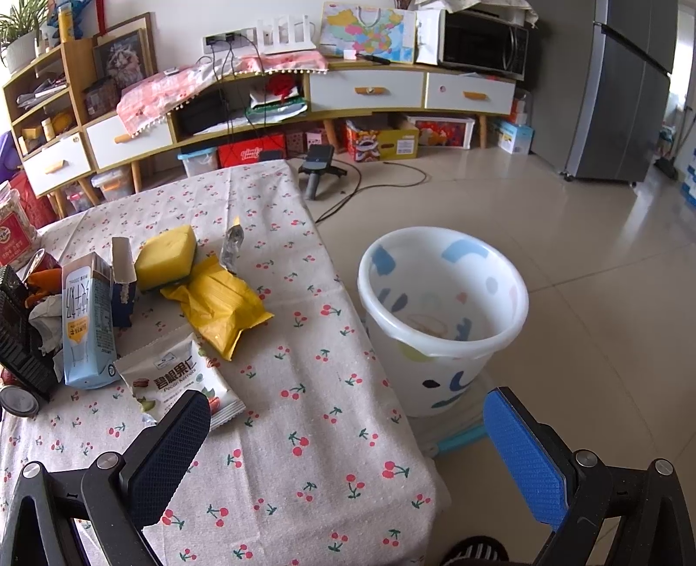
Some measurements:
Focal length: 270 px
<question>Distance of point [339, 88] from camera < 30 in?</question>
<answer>no</answer>
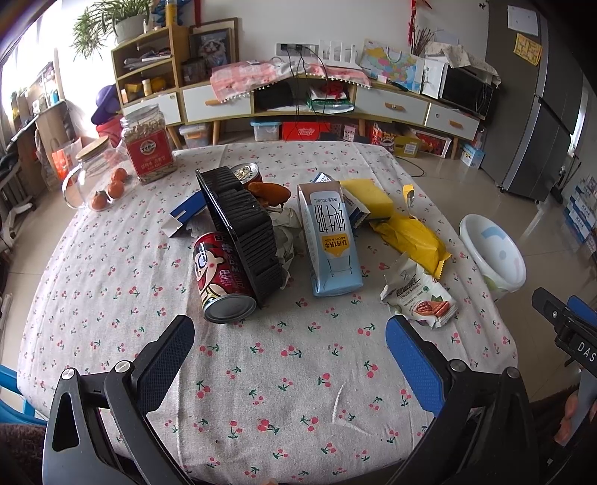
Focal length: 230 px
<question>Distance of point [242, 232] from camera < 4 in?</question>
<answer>no</answer>
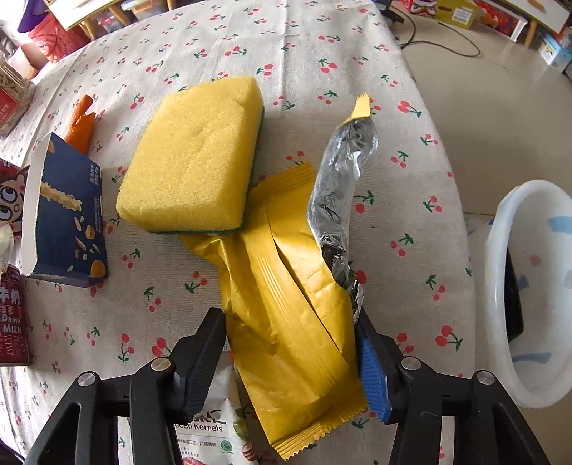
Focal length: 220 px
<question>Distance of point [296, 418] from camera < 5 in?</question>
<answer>yes</answer>
